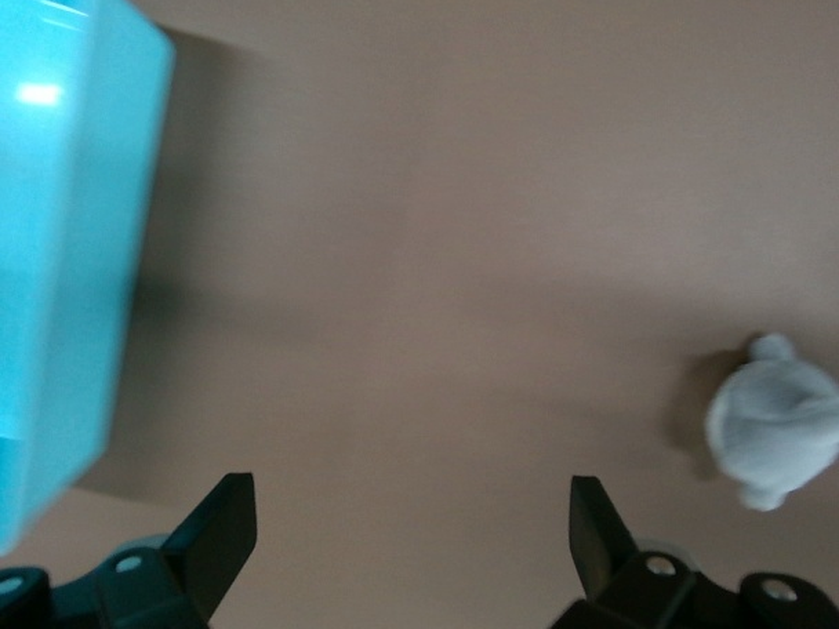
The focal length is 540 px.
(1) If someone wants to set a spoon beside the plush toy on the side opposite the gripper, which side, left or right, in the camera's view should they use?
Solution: right
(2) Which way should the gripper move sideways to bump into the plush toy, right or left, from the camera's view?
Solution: right
